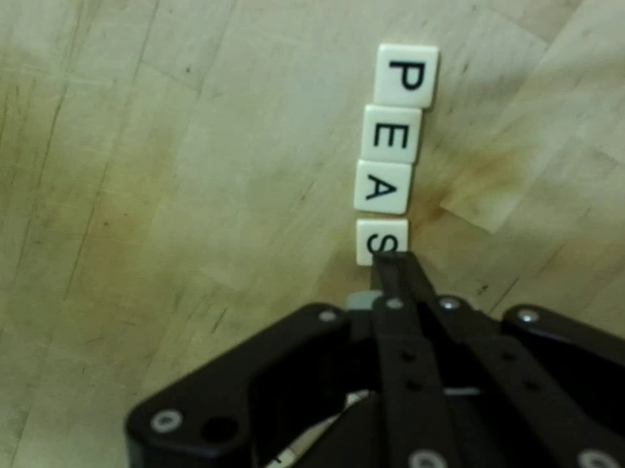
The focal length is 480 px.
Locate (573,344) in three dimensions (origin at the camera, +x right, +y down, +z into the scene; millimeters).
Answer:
(59, 25, 109)

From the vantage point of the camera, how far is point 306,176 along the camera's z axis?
175 millimetres

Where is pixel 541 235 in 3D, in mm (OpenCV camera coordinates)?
(82, 1, 174)

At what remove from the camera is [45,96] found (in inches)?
6.86

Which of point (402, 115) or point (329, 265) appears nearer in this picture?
point (402, 115)

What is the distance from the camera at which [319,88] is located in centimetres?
16.1

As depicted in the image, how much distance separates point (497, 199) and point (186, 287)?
129 mm

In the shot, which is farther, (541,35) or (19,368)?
(19,368)

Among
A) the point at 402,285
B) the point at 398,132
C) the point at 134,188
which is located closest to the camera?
the point at 402,285

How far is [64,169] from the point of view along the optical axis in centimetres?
18.6

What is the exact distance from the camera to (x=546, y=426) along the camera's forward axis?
7.6 centimetres

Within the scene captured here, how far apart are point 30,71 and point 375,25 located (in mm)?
123

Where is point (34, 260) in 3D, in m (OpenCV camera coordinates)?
(-0.121, 0.012, 0.207)

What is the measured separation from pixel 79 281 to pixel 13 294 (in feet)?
0.115

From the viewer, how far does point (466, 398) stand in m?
0.095

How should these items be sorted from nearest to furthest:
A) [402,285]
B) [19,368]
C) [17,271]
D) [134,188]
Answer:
[402,285] → [134,188] → [17,271] → [19,368]

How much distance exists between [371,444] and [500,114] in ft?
0.391

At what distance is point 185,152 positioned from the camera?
6.96 inches

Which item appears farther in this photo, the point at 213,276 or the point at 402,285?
the point at 213,276

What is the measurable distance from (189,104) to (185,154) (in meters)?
0.019

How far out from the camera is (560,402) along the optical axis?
83 millimetres

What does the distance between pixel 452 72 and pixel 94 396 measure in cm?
22.2

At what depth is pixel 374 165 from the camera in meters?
0.167
